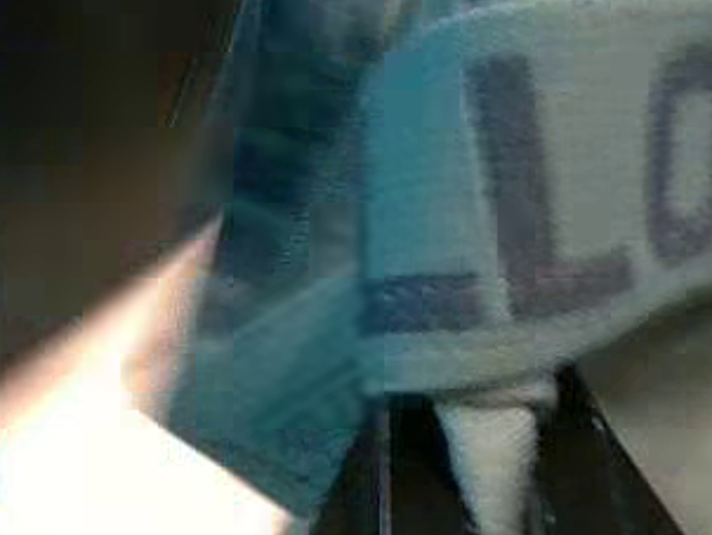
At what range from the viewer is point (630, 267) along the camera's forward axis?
3.18 inches

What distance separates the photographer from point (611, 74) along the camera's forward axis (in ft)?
0.24

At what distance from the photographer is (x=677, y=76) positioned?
7.8cm

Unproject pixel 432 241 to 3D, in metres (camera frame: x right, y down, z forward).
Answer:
(0.006, -0.002, 0.073)

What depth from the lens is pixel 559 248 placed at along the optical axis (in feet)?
0.25

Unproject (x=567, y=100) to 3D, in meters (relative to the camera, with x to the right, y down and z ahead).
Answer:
(0.017, -0.013, 0.074)

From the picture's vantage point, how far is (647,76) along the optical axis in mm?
77

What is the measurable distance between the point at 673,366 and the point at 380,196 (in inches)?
1.69

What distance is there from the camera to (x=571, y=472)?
0.250 feet

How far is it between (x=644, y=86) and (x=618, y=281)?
0.02 metres

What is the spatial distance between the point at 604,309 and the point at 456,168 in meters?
0.02

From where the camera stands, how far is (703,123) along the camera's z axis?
0.269ft

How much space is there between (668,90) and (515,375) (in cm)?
2.7

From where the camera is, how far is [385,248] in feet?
0.24

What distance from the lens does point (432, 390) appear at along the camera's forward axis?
0.243 feet

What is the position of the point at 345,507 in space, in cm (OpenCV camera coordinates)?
(-0.1, 1.8, 7.4)
